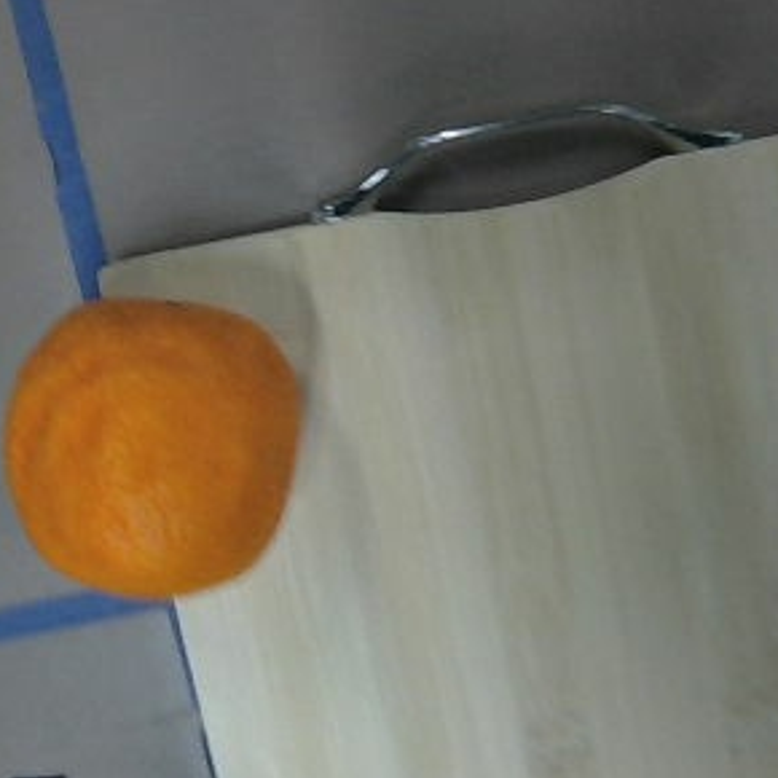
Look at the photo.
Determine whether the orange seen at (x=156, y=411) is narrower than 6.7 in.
Yep.

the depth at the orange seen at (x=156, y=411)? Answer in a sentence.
Seen from the camera, the orange seen at (x=156, y=411) lies at a depth of 28.2 cm.

